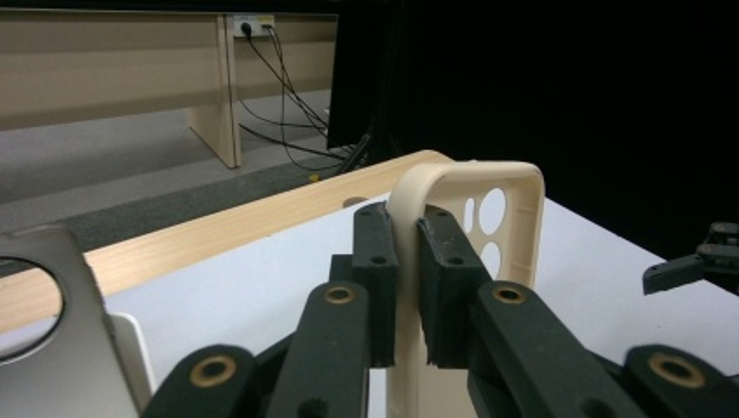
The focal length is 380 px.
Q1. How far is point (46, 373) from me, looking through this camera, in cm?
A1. Seen from the camera, point (46, 373) lies at a depth of 19.5 centimeters.

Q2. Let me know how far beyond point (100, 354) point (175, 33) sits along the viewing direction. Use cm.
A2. How much farther point (175, 33) is than point (100, 354) from the camera: 114.8 centimeters.

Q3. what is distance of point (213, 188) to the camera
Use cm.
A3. The depth of point (213, 188) is 164.4 centimeters.

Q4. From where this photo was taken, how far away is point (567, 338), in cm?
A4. The distance from the camera to point (567, 338) is 5.9 centimeters.

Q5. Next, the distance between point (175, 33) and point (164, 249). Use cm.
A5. As the crow flies, point (175, 33) to point (164, 249) is 124.6 centimeters.

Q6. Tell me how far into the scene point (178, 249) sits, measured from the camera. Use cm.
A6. Point (178, 249) is at a depth of 42.5 centimeters.

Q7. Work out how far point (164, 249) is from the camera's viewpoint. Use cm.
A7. In camera coordinates, point (164, 249) has a depth of 42.4 centimeters.

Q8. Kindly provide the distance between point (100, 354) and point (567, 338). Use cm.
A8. The distance separating point (100, 354) and point (567, 338) is roughly 24.2 centimeters.

